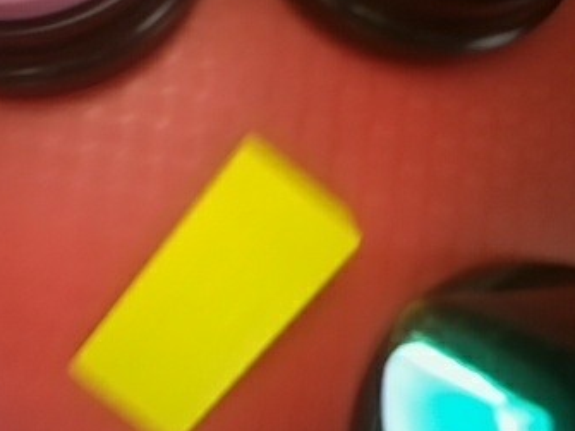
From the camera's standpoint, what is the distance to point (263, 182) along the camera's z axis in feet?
0.39

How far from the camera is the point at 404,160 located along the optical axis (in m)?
0.14

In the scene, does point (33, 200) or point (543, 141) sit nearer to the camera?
point (33, 200)

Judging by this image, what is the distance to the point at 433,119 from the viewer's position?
0.15 m

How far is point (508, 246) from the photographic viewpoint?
0.15m

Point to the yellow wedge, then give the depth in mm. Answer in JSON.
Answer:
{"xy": [215, 285], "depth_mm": 117}

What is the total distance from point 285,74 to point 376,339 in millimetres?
67

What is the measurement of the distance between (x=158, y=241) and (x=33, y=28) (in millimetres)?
54

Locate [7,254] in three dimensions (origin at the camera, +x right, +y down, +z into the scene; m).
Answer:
(-0.062, 0.009, 0.119)

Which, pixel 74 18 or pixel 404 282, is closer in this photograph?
pixel 74 18

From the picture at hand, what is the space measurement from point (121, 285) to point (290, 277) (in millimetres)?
39

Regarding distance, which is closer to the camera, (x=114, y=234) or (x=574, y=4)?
(x=114, y=234)

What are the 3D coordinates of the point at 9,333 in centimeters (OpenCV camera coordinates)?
(-6.1, 2.7, 11.8)

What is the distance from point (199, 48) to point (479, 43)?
0.222 feet

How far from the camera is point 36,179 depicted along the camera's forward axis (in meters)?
0.12

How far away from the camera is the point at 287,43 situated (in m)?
0.14

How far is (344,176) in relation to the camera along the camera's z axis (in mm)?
141

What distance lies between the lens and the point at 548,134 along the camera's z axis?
0.16m
